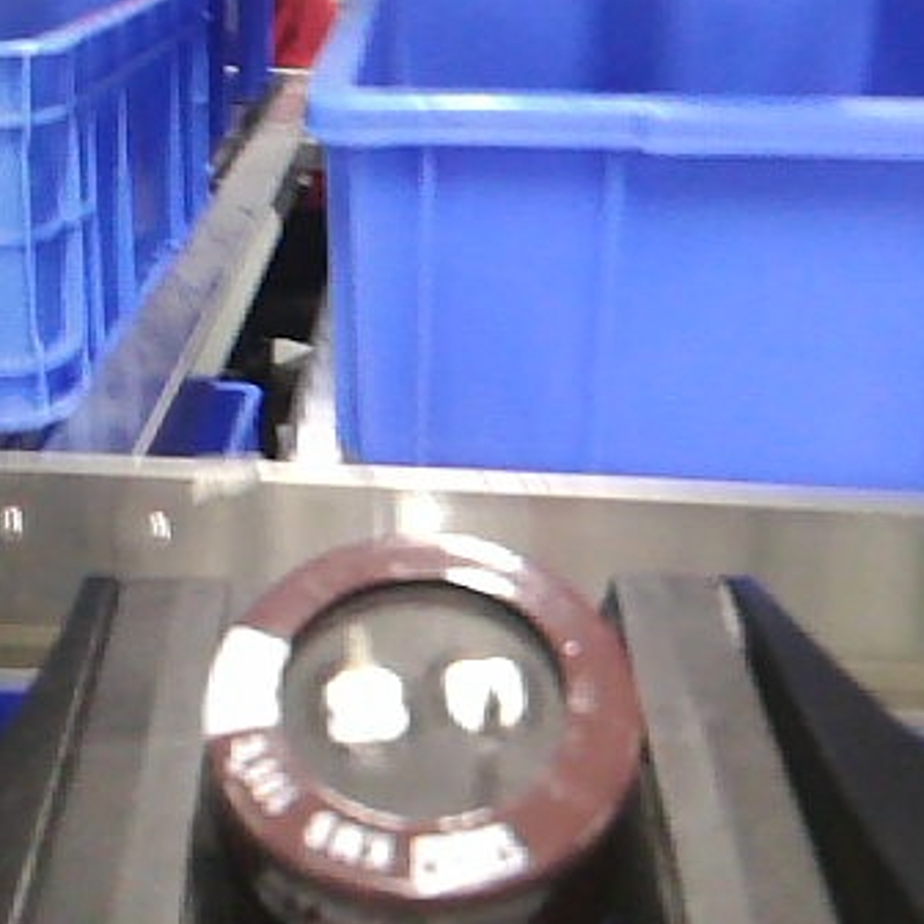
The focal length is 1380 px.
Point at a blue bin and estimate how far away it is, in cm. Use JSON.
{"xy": [873, 226], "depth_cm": 49.5}
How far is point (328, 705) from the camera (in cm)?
9.4
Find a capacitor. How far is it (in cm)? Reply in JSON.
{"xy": [422, 708], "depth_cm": 9.5}
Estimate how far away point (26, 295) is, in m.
0.566
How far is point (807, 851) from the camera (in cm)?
8.4
